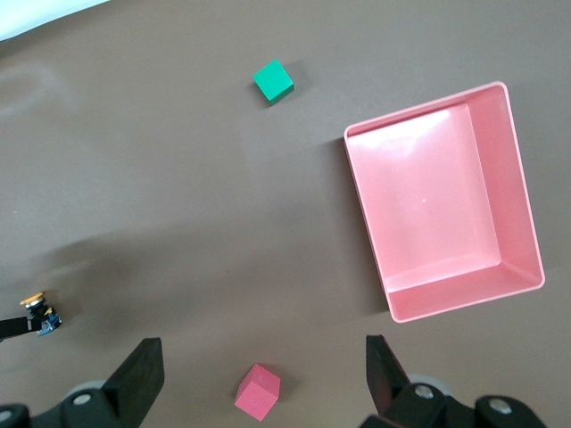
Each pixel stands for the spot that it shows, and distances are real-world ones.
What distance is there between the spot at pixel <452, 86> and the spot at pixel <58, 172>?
Approximately 729 mm
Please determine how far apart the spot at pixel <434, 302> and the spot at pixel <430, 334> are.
Approximately 119 mm
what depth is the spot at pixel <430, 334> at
Approximately 658 mm
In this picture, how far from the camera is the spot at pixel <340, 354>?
Approximately 673 mm
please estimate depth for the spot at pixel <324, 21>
Approximately 581 mm
